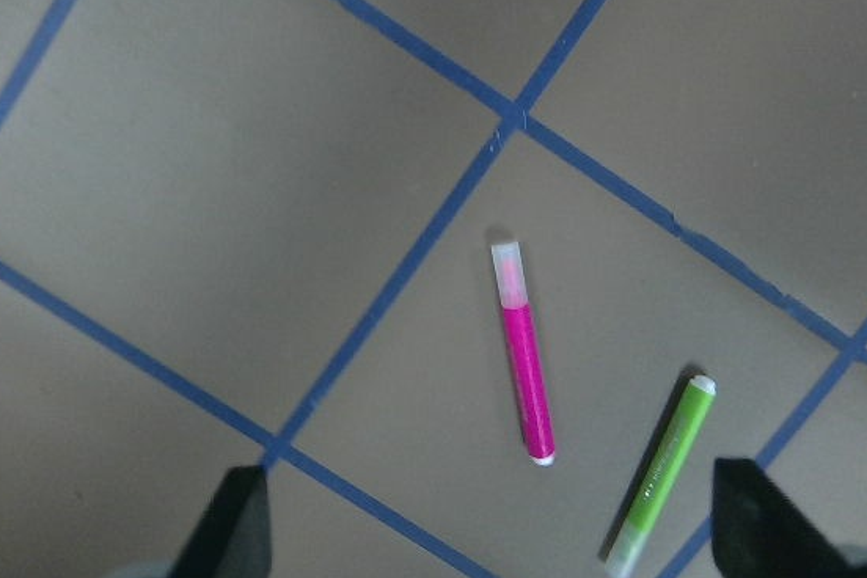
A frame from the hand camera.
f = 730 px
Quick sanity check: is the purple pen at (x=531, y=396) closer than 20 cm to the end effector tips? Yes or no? No.
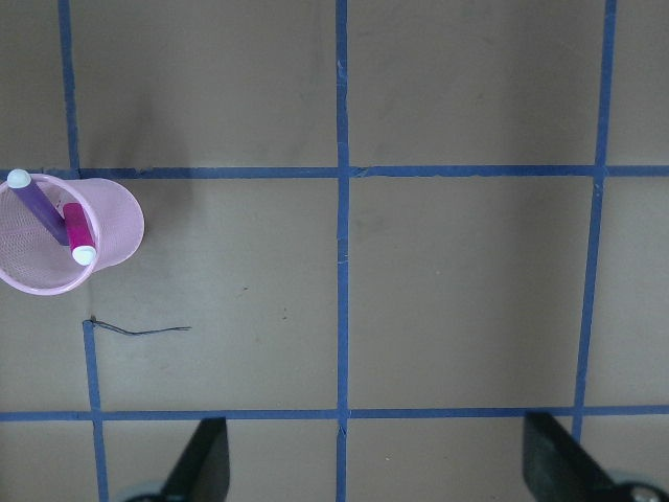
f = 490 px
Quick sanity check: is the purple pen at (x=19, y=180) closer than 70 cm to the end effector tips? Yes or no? Yes.
